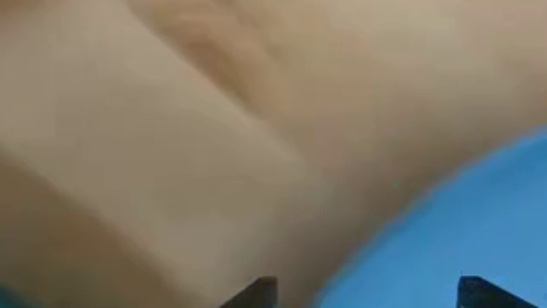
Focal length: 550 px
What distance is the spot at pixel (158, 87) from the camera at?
Around 12.6 centimeters.
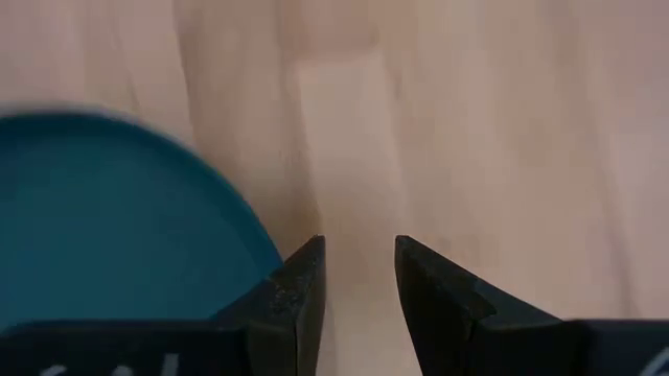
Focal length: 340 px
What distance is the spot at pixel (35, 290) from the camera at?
Around 15.5 centimeters.
